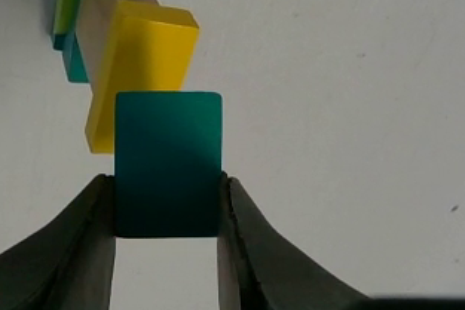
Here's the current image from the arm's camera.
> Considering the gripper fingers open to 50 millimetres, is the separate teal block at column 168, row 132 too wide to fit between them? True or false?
False.
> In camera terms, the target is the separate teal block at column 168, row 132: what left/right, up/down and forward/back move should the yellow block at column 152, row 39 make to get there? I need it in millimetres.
6 right / 27 down / 28 back
